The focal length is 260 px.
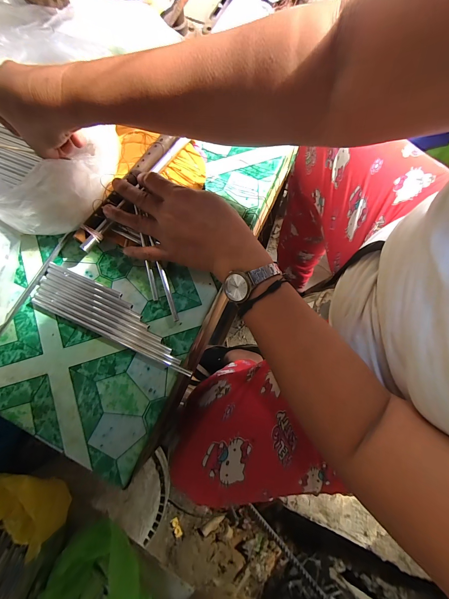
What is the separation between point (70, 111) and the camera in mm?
214

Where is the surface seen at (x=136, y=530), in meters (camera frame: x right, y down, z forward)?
(-0.165, 0.434, 0.480)

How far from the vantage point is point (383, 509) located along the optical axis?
186 millimetres

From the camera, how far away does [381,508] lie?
0.19 metres

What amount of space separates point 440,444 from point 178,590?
1.324 feet

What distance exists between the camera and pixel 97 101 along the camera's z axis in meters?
0.21

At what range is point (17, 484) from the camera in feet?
1.19

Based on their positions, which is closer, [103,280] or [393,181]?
[103,280]

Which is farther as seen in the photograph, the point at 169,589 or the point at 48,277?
the point at 169,589

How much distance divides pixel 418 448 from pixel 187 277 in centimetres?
25.5

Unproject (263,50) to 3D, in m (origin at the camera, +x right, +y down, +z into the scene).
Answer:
(0.029, -0.183, 0.188)

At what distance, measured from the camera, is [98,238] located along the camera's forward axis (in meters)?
0.30

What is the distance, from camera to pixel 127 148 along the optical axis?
33.0cm

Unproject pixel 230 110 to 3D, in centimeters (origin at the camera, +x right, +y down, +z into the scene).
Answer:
(0.5, -15.9, 21.6)

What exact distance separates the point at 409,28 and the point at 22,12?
0.46 m

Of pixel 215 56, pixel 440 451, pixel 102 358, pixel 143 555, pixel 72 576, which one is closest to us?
pixel 440 451

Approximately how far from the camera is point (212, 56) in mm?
197

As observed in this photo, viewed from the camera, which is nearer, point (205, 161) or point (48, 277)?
point (48, 277)

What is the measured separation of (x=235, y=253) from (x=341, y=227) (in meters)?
0.29

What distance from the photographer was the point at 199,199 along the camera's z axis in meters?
0.27

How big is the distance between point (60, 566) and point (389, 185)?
70.6 cm

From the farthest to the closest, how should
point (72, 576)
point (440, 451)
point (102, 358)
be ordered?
point (72, 576) → point (102, 358) → point (440, 451)

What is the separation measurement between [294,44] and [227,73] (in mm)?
52
